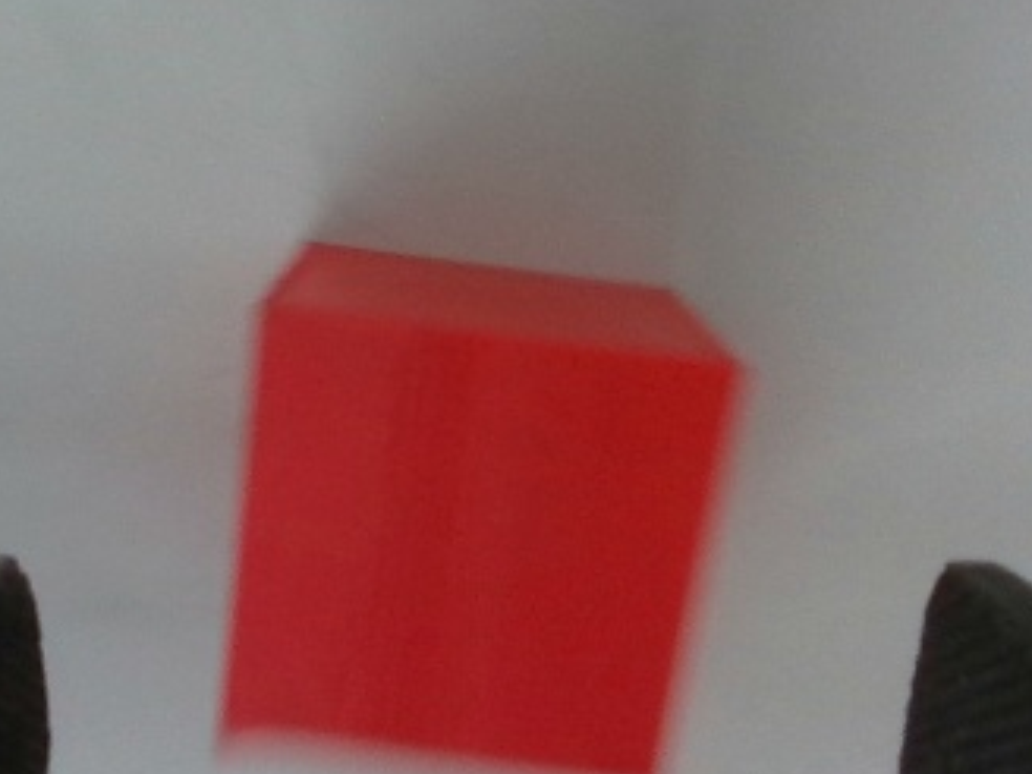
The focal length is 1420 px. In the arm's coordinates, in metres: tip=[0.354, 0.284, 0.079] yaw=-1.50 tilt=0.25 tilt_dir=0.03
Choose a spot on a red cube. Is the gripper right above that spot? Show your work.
Red cube: at (495, 401)
Spot straight below the gripper: (447, 607)
Gap right in the image ≈ 0.004 m
Gap up in the image ≈ 0.021 m
Image right, in the arm's axes = (cos(yaw), sin(yaw)) = (cos(-1.50), sin(-1.50)) = (0.071, -0.997)
Image up, in the arm's axes = (-sin(yaw), cos(yaw)) = (0.997, 0.071)
Move = gap right × image right + gap up × image up = 0.004 × (0.071, -0.997) + 0.021 × (0.997, 0.071) = (0.021, -0.002) m
Target = tip + move = (0.354, 0.284) + (0.021, -0.002) = (0.375, 0.282) m
Distance to move = √(0.021² + (-0.002)²) = 0.021 m
Lined up (within 0.02 m)? 0.021 ≥ 0.02, so no
